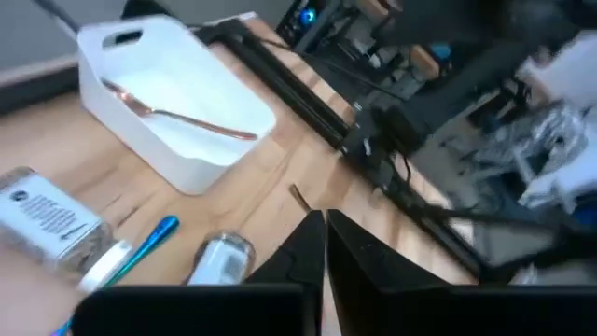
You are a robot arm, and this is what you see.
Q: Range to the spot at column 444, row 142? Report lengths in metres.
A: The scene depth at the spot at column 444, row 142 is 3.5 m.
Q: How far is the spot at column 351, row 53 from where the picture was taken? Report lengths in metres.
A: The distance from the camera to the spot at column 351, row 53 is 2.8 m.
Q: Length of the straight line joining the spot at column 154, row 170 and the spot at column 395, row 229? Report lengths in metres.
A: The spot at column 154, row 170 and the spot at column 395, row 229 are 0.4 m apart.
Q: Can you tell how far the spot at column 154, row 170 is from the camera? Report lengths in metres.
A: The spot at column 154, row 170 is at a depth of 0.3 m.
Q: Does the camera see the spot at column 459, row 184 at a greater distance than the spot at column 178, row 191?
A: yes
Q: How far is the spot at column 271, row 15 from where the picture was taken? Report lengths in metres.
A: The spot at column 271, row 15 sits 2.7 m from the camera.
